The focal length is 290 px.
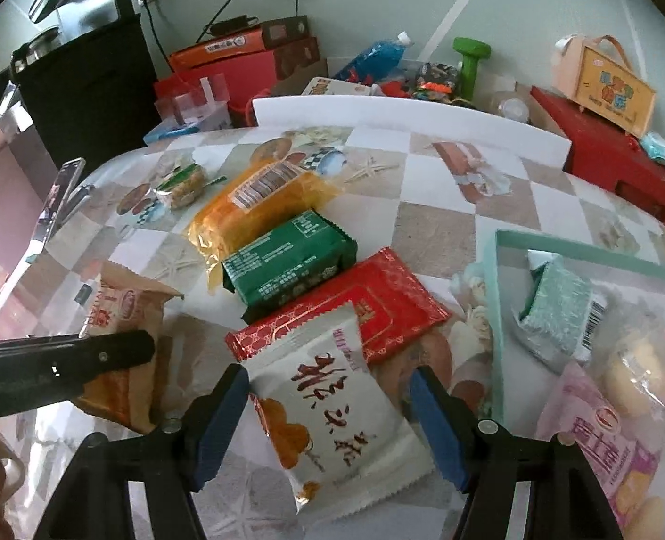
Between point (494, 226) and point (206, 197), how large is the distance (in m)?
0.251

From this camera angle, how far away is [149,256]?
0.212 m

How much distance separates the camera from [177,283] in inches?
7.48

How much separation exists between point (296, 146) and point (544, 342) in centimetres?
27.0

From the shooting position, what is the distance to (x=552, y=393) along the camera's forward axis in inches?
4.10

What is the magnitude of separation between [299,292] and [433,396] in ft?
0.317

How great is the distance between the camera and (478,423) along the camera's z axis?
69 millimetres

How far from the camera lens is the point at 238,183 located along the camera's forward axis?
0.184 m

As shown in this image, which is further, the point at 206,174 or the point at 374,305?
the point at 206,174

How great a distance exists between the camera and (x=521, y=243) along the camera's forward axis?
0.516 feet

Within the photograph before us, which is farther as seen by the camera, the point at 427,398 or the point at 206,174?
the point at 206,174

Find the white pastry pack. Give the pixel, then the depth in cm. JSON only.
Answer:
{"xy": [336, 412], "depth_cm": 10.3}

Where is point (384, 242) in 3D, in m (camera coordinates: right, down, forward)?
(0.036, -0.019, 0.197)

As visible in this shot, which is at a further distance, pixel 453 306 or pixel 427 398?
pixel 453 306

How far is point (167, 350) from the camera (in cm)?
15.7

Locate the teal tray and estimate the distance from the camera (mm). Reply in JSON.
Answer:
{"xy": [496, 317], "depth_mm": 127}

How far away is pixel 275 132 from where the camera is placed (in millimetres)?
300

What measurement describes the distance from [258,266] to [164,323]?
0.081 m

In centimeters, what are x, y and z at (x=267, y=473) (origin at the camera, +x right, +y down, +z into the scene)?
(-3.1, 9.7, 11.2)
